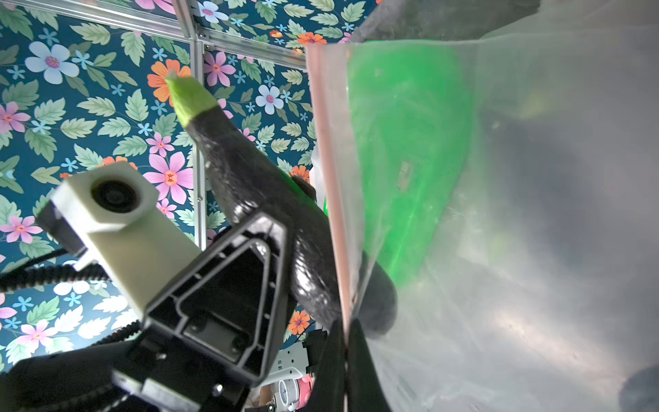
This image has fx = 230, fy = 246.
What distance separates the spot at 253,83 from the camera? Approximately 29.9 in.
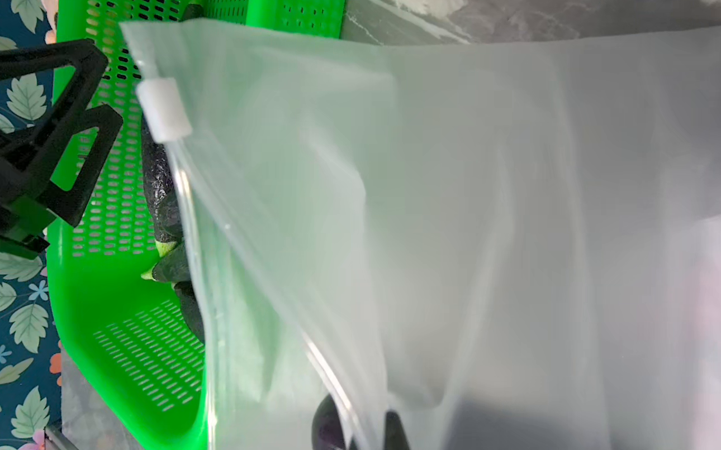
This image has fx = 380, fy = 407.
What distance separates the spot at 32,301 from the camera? Approximately 26.2 in.
